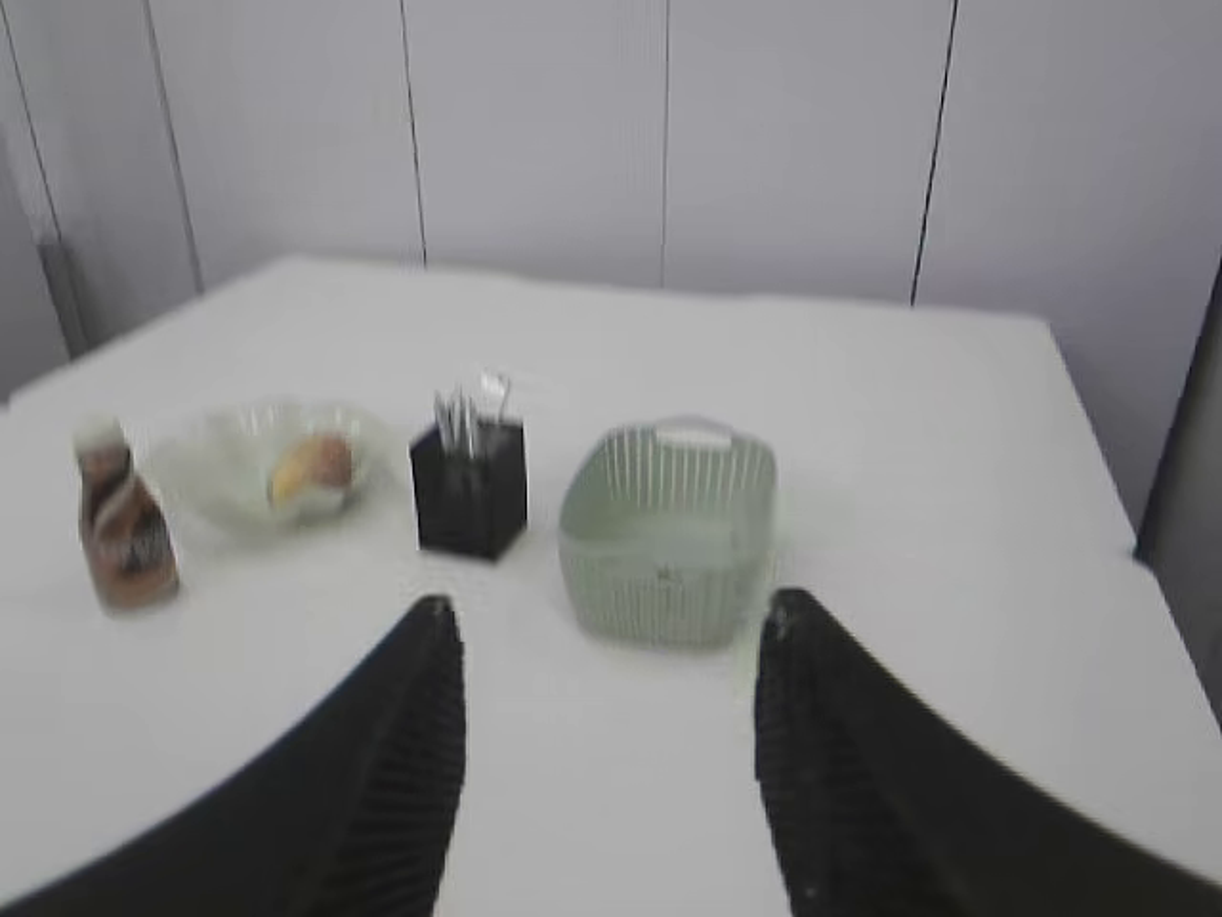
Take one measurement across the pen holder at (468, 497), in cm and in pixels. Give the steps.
True span: about 9.5 cm
Opposite edges: (415, 495), (525, 489)
Span in pixels = sqrt((525 - 415)^2 + (495 - 489)^2) = 110 px
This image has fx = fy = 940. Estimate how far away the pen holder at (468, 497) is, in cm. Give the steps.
Depth = focal length * true span / span in pixels = 940 * 9.5 / 110 = 81.2 cm
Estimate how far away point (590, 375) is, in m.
1.14
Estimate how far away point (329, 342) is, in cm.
123.4
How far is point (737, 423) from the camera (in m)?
1.03
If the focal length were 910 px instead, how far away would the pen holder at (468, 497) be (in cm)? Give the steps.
Depth = focal length * true span / span in pixels = 910 * 9.5 / 110 = 78.6 cm
